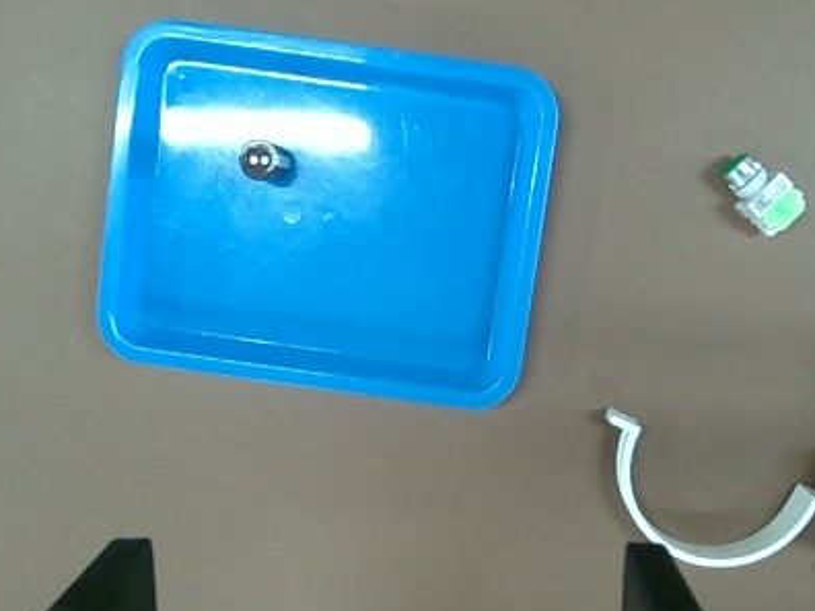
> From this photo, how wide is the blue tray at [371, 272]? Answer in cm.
33.0
